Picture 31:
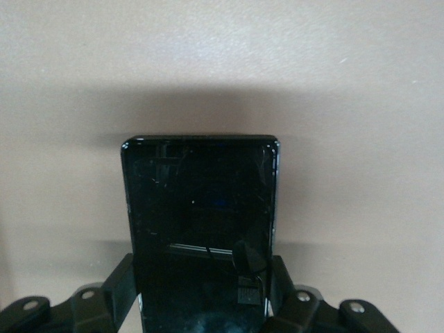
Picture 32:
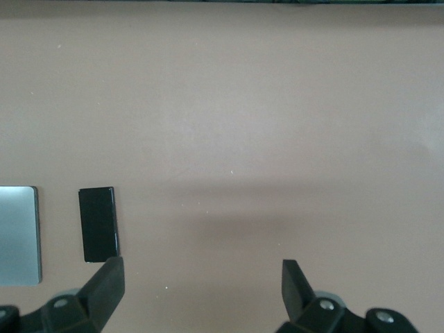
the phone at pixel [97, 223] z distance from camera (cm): 55.6
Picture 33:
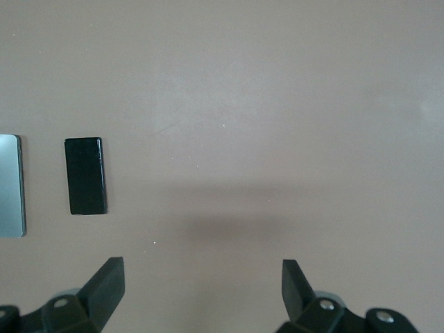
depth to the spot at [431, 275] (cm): 58.7
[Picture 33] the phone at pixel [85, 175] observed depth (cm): 54.1
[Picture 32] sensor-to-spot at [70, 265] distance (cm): 57.3
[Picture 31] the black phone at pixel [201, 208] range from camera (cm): 12.1
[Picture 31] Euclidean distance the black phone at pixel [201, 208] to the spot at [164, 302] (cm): 5.6
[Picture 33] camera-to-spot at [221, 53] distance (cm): 52.8
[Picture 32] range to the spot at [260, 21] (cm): 53.4
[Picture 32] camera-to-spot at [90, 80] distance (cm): 54.6
